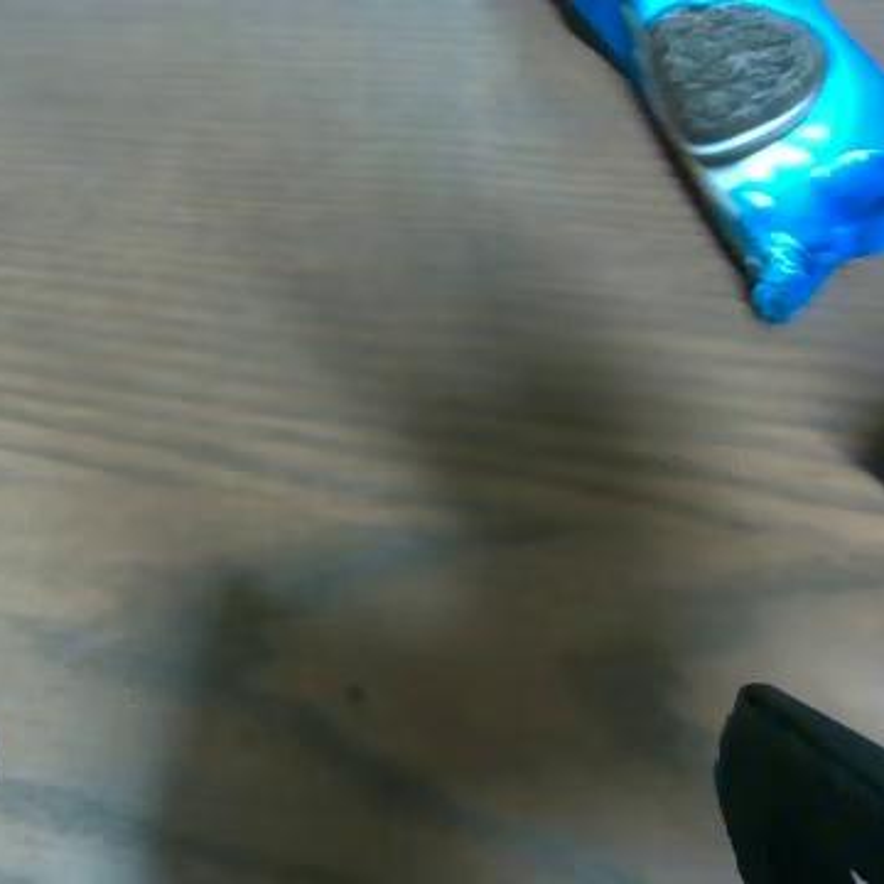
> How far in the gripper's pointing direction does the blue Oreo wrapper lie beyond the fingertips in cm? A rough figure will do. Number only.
11
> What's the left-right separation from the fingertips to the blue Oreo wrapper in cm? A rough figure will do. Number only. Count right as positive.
+10
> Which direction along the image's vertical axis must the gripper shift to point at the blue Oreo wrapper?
up
